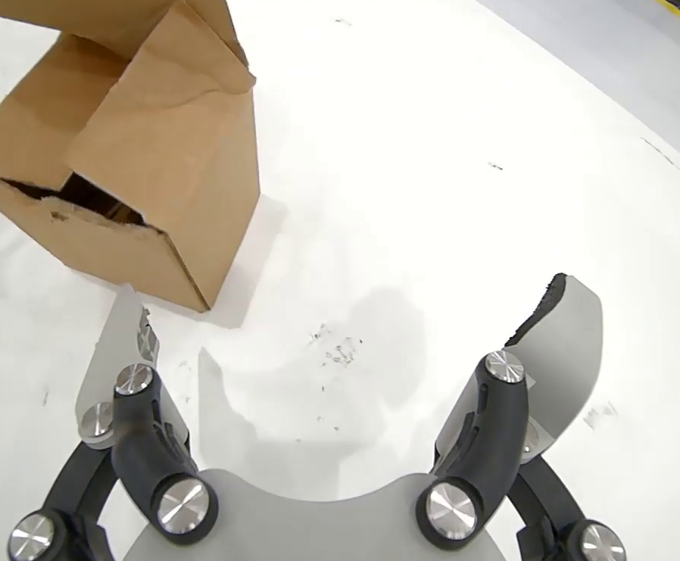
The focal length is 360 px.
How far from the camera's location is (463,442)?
0.236ft

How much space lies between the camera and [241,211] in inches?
7.12

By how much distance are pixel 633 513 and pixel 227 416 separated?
0.661 feet

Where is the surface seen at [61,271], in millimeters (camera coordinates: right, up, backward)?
(-147, 4, -182)

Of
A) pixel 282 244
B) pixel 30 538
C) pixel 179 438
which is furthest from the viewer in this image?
pixel 282 244

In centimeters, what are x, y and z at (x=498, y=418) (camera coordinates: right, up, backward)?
(3.0, -2.7, -7.1)

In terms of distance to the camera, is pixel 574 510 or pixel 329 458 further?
pixel 329 458

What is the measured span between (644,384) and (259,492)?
22.7 centimetres

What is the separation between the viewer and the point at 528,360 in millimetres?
76

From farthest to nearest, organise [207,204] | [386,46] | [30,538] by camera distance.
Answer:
[386,46]
[207,204]
[30,538]

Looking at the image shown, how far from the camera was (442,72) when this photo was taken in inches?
10.75

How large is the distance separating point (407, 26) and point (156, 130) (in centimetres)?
27.0

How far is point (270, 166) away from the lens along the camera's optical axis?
0.22 meters

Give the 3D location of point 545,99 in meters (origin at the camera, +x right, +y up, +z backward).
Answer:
(0.160, 0.142, -0.275)

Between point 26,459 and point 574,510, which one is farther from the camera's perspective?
point 26,459

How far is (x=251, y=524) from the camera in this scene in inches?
2.31

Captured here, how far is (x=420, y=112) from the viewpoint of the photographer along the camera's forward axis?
0.25 m

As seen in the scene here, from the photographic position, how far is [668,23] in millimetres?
1565

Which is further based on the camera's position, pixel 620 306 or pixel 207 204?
pixel 620 306

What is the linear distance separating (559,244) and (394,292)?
11.6 centimetres

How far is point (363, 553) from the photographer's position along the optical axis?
0.184 feet

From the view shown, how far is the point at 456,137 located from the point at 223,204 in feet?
0.58
